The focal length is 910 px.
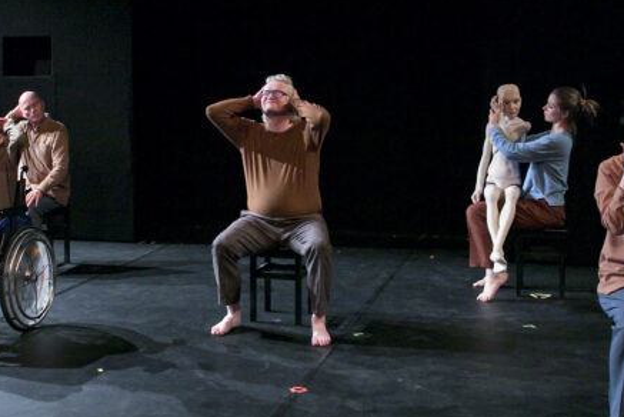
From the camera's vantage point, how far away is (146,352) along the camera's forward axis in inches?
186

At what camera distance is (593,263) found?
734cm

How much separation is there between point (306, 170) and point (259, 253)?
53cm

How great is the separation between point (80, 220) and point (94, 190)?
1.06 ft

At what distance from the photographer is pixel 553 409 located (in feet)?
13.3

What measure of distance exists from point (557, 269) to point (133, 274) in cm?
327

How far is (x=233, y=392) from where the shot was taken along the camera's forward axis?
4.15m

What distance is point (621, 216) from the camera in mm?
3626

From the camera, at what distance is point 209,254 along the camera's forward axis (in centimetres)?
758

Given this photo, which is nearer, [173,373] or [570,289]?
[173,373]

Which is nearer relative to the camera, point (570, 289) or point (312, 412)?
point (312, 412)

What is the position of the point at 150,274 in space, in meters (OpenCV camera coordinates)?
(-1.19, 0.49, 6.73)

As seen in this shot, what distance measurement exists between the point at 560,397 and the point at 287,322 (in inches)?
68.5

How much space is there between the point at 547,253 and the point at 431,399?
3.73 meters

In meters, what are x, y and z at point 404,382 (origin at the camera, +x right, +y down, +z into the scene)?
(0.42, 0.79, 4.39)

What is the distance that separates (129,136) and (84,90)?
596mm

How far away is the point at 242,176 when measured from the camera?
8678 millimetres

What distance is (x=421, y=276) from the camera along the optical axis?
22.4ft

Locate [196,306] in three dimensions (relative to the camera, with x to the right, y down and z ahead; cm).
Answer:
(-73, 61, 577)

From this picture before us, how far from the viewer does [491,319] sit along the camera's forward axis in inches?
222
